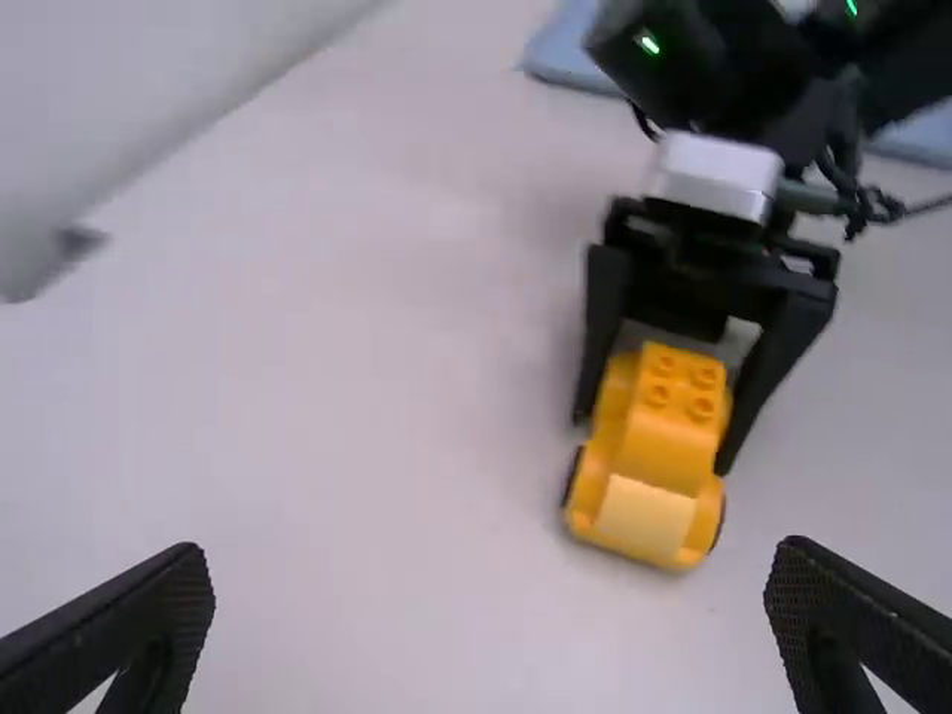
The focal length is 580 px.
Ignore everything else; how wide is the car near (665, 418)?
4.9 cm or so.
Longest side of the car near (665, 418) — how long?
I'd say 8.9 cm.
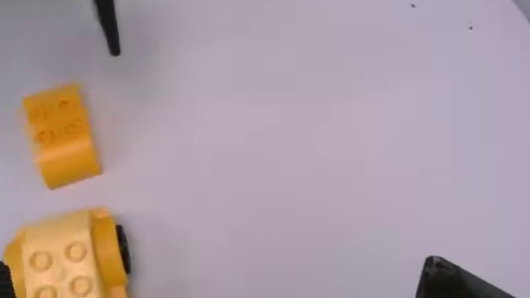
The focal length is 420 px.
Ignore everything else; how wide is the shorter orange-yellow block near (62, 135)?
3.3 cm or so.
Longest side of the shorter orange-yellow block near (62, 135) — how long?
I'd say 5.6 cm.
